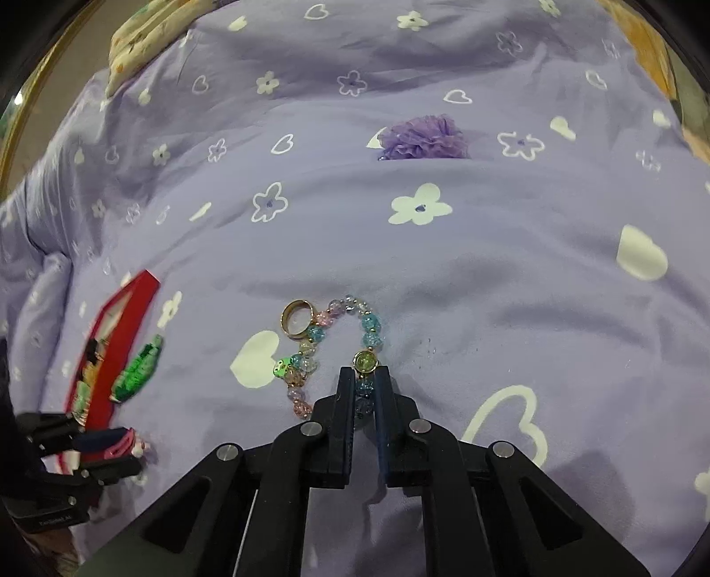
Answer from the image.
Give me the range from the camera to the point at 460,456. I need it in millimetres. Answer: 64 mm.
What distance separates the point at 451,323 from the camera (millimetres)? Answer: 125 mm.
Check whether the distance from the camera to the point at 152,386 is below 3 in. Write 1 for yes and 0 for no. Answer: 0
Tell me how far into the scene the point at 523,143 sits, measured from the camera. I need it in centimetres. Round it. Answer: 18 cm.
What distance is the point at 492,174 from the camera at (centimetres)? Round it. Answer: 16 cm.
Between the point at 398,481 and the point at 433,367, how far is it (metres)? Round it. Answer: 0.06 m.
